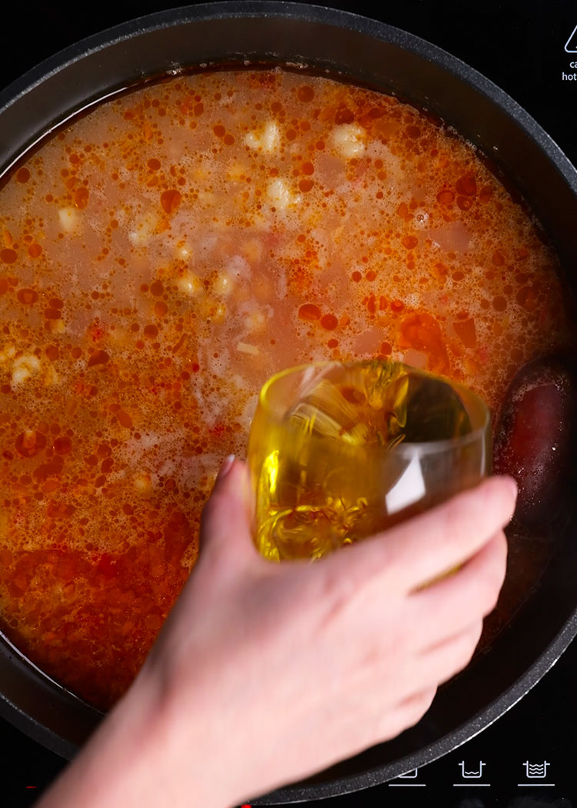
### Farther one, point (564, 462) or point (238, 561)?
Looks like point (564, 462).

### How far does the camera sit from the clear drinking glass? I need it in inches.
Looks like 15.2 inches.

### In three-dimensional space, how far apart are the clear drinking glass at (357, 452) and point (238, 561)? I need it in inches.
Just about 2.2 inches.

### Measure point (330, 594) to point (458, 530), straight line. I need it in inches.
Close to 1.7 inches.

### Does point (458, 530) sit beyond the 9 inches mark from the camera?
Yes.

### Tell me the distance between the camera and point (330, 594). I need it in inches.
13.6 inches or so.

